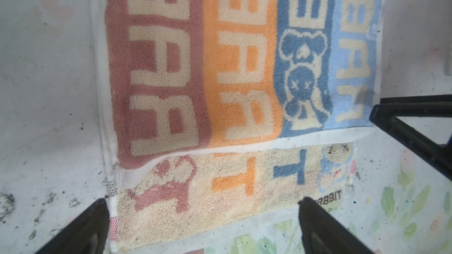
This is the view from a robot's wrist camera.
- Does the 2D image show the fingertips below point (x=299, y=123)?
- yes
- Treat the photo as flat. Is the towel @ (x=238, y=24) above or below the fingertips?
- above
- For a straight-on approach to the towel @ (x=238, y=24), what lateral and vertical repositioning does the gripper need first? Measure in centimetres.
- 2.7 cm right, then 7.0 cm up
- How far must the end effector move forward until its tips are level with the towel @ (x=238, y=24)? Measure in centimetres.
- 9.3 cm
